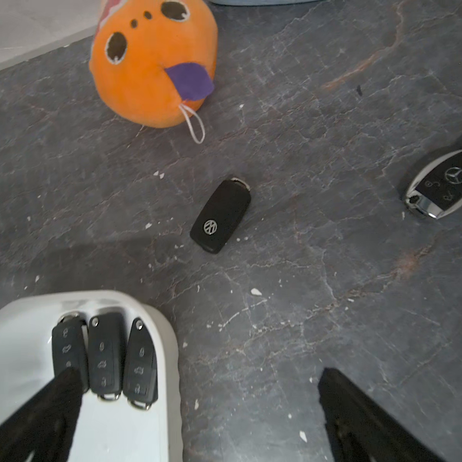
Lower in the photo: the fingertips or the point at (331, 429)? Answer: In the photo, the point at (331, 429) appears lower than the fingertips.
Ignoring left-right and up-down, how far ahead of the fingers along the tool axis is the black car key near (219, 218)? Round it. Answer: 0.15 m ahead.
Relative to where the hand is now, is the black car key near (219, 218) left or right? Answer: For the black car key near (219, 218), it's right.
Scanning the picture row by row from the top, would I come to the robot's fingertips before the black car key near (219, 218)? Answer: No.
